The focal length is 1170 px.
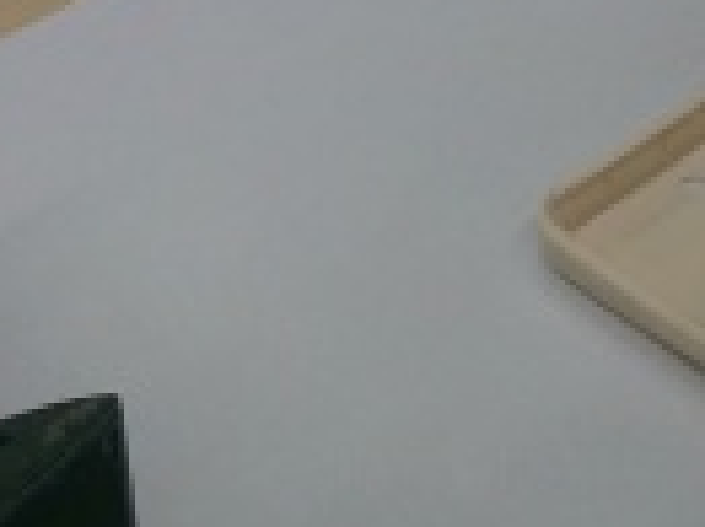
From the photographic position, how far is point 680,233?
0.28 m

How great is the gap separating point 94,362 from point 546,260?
4.30 inches

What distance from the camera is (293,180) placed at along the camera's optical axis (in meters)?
0.33

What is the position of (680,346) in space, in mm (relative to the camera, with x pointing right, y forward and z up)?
(72, 248, -18)

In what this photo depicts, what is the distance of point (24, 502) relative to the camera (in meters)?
0.08

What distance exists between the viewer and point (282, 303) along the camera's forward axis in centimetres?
29.0

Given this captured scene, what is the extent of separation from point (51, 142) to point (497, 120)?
0.13 m

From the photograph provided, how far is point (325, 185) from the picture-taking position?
0.32 m

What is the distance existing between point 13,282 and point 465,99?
131 mm

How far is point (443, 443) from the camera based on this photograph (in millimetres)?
245

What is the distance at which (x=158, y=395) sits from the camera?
274 mm

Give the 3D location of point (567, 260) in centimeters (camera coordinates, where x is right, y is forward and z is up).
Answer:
(5.1, 27.3, 0.1)

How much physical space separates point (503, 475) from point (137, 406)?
0.09 m

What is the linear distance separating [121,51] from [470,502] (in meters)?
0.23

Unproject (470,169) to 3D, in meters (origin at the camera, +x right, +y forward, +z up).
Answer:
(0.033, 0.315, 0.025)

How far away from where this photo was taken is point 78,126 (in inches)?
14.59

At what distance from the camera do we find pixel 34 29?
0.42 meters
